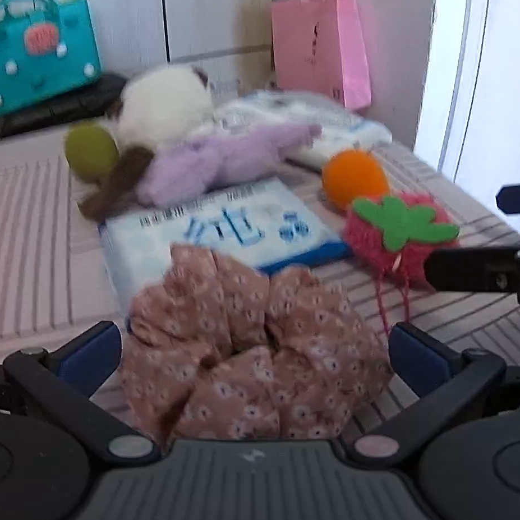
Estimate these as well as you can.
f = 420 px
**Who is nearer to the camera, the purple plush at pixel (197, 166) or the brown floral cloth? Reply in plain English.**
Of the two, the purple plush at pixel (197, 166) and the brown floral cloth, the one nearest the camera is the brown floral cloth.

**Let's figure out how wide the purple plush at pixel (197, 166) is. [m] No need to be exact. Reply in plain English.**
A grasp on the purple plush at pixel (197, 166) requires a jaw opening of about 0.03 m.

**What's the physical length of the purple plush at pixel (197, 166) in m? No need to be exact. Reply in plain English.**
Taking its longest dimension, the purple plush at pixel (197, 166) measures about 0.12 m.

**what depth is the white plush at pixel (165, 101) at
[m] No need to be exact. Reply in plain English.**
The white plush at pixel (165, 101) is at a depth of 0.28 m.

